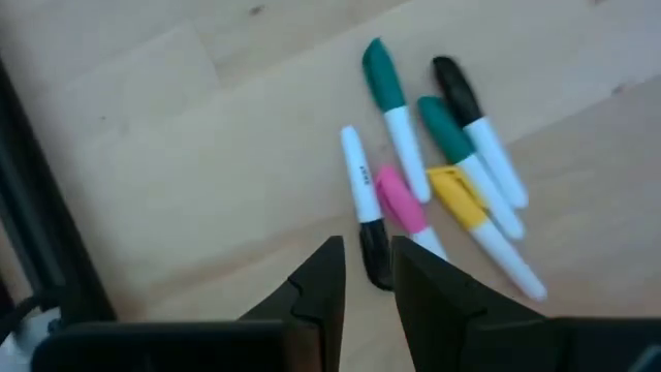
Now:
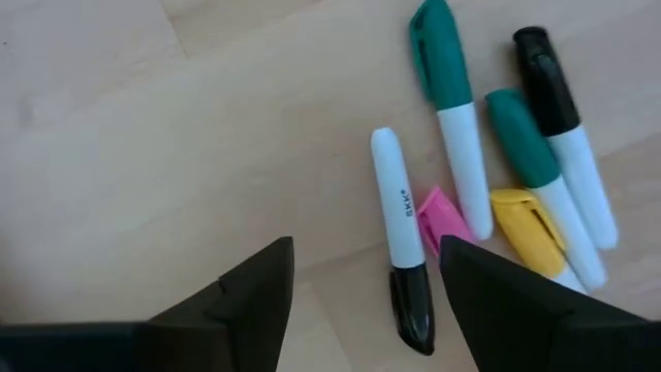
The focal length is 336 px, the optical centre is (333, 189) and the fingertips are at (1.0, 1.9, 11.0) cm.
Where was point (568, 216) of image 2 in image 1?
[484, 182]
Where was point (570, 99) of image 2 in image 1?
[474, 100]
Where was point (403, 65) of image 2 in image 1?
[362, 87]
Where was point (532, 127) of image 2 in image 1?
[451, 121]
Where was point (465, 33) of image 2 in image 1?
[400, 62]
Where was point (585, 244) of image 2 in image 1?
[500, 203]
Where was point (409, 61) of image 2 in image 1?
[365, 84]
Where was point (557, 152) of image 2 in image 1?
[470, 136]
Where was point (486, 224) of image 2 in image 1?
[425, 191]
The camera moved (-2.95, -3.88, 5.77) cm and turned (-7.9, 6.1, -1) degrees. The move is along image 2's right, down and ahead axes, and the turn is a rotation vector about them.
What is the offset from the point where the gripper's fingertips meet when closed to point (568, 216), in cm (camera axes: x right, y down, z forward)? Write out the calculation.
In image 1: (484, 182)
Lens distortion: small
With the camera's turn undone = (484, 182) rotated by (7.9, -6.1, 1) degrees = (445, 139)
Parallax in x = 445 - 568 = -123 px
Pixels from centre = 445 - 333 = 112 px
Depth = (focal length * move right - pixels from centre * move ahead) / parallax = (336 * (-2.95) - 112 * 5.77) / (-123) = (-991.2 - 646.24) / (-123) = -1637.44 / (-123) = 13.3 cm
Right of the camera = (x - centre x) * depth / focal length = (568 - 333) * 13.3 / 336 = 9.3 cm
Down from the camera = (y - centre y) * depth / focal length = (216 - 189) * 13.3 / 336 = 1.1 cm
Offset = (right, down, depth) - fingertips = (9.3, 1.1, 13.3) - (1.0, 1.9, 11.0) = (8.3, -0.8, 2.3) cm
Would closing now pinch that exact spot? no
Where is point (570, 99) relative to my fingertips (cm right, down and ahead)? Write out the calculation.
In image 1: (474, 100)
Lens distortion: small
With the camera's turn undone = (474, 100) rotated by (7.9, -6.1, 1) degrees = (441, 55)
Parallax in x = 441 - 570 = -129 px
Pixels from centre = 441 - 333 = 108 px
Depth = (focal length * move right - pixels from centre * move ahead) / parallax = (336 * (-2.95) - 108 * 5.77) / (-129) = (-991.2 - 623.16) / (-129) = -1614.36 / (-129) = 12.5 cm
Right of the camera ~ 9.0 cm
Down from the camera ~ -3.4 cm
Offset = (right, down, depth) - fingertips = (9.0, -3.4, 12.5) - (1.0, 1.9, 11.0) = (8.0, -5.3, 1.5) cm
Would closing now pinch that exact spot? no
